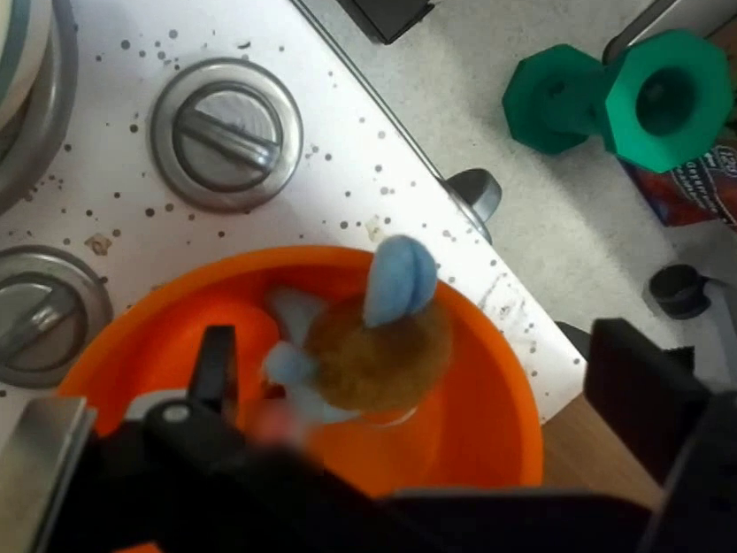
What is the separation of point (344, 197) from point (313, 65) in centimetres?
4.9

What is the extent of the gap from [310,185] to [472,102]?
661mm

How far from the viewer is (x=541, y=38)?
0.854 meters

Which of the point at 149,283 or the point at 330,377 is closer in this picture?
the point at 330,377

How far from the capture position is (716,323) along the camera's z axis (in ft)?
3.068

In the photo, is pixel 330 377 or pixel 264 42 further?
pixel 264 42

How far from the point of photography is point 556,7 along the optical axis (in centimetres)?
84.8

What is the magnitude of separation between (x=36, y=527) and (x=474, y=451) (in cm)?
18.5

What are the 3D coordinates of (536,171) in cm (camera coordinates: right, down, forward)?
(22.5, -14.3, 90.2)

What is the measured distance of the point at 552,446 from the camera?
0.277m

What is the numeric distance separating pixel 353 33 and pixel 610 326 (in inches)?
27.99

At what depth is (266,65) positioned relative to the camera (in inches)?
8.86

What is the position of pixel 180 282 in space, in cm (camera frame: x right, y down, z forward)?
(-5.3, 0.2, 17.9)

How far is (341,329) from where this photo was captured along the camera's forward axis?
7.11 inches

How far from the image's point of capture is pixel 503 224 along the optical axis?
0.911 metres

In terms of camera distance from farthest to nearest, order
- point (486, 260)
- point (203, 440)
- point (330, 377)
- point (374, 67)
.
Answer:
point (374, 67) > point (486, 260) > point (330, 377) > point (203, 440)

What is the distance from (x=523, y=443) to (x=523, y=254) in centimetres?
73.8

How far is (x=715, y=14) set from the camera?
0.849 m

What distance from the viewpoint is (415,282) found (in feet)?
0.562

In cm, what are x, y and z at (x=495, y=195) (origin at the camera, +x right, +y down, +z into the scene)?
(5.7, -3.7, 29.9)

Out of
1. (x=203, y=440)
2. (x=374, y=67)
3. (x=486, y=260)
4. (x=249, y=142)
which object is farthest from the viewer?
(x=374, y=67)

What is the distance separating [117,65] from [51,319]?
9.2 centimetres

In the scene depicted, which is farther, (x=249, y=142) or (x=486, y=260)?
(x=486, y=260)
